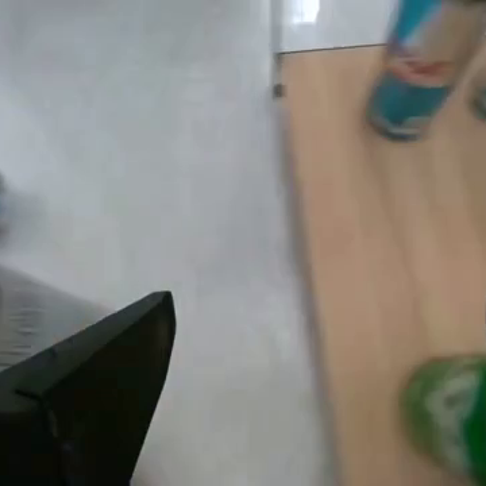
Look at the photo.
> Is the wooden board seen at (420,236) most distant from the left or right edge of the photo?
left
> To centre the blue-and-silver can seen at (439,29) in a zoomed-in view, which direction should the view window pan, left or right?
right
